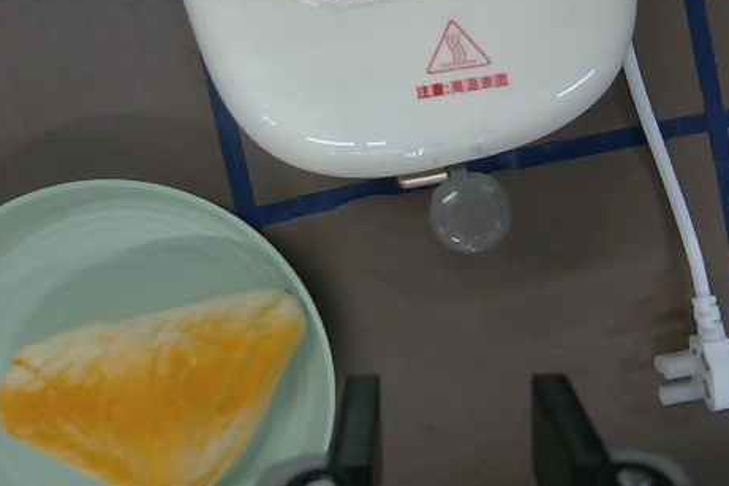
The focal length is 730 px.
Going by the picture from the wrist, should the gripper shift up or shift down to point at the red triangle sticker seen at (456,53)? Up
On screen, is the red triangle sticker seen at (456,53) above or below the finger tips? Above
